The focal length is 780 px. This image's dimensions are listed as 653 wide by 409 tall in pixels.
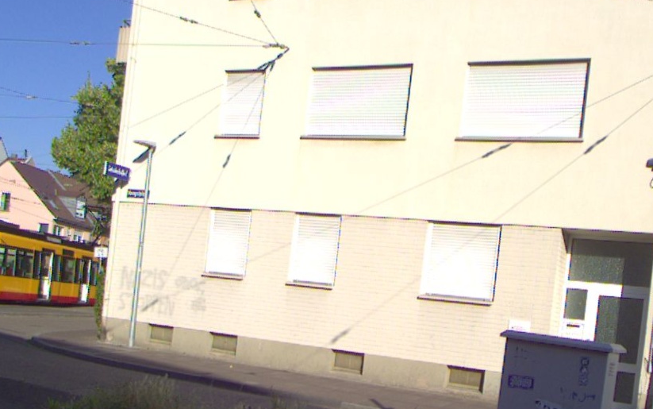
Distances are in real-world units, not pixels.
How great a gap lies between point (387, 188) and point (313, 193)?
1710 millimetres

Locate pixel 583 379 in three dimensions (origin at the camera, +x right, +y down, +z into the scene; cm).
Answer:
(193, 125, 566)

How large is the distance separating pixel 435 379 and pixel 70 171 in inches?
1128

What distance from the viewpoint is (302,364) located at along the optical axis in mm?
16307

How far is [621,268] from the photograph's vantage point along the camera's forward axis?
14.2 m

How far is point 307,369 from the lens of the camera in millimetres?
16154

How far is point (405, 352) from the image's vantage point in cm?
1523

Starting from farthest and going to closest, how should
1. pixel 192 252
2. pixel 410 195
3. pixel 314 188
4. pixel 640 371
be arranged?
1. pixel 192 252
2. pixel 314 188
3. pixel 410 195
4. pixel 640 371

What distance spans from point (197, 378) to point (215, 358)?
8.67 feet

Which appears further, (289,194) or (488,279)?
(289,194)

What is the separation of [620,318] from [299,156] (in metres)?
7.36

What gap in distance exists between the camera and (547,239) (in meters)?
14.3

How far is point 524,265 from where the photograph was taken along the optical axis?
14.4 meters

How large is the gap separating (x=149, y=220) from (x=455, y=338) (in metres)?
8.05

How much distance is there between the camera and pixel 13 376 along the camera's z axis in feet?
38.1

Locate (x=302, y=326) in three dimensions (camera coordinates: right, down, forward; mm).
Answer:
(-497, 2465, 16448)

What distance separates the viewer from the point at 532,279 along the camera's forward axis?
14276mm

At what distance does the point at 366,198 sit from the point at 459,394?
428 cm

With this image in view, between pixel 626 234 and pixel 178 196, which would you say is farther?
pixel 178 196

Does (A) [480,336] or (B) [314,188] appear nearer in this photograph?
(A) [480,336]

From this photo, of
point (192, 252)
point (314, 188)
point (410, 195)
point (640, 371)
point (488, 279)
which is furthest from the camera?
point (192, 252)

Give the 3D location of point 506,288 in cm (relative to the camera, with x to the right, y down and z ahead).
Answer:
(339, 150, 1450)

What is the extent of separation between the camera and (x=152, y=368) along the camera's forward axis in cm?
1509
